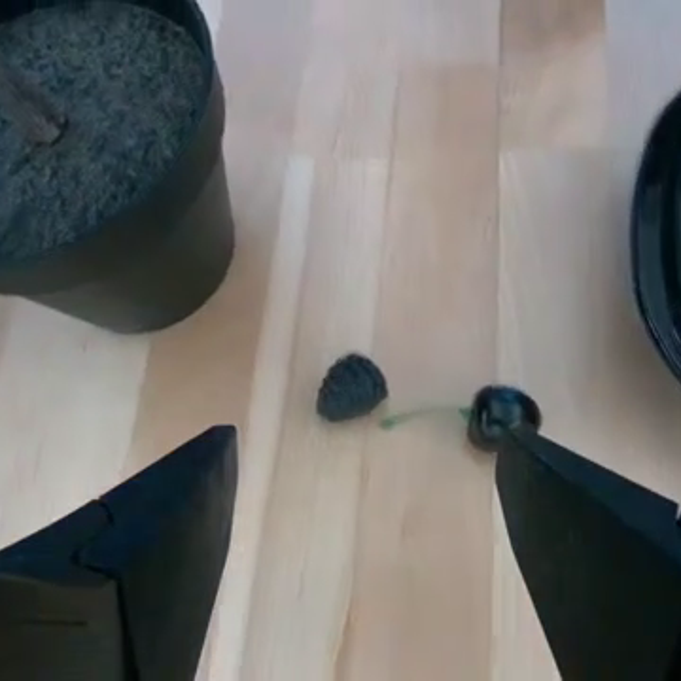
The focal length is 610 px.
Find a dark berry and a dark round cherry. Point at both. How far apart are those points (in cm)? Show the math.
Dark berry: at (354, 394), depth ≈ 22.2 cm
Dark round cherry: at (506, 413), depth ≈ 20.7 cm
Difference in the image plane ≈ 5.1 cm
Depth difference = 22.2 - 20.7 = 1.5 cm
Total distance = sqrt(difference in the image plane^2 + depth difference^2) = sqrt(5.1^2 + 1.5^2) = 5.3 cm
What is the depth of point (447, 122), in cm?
27.5
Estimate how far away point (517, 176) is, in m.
0.260
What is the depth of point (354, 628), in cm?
20.8
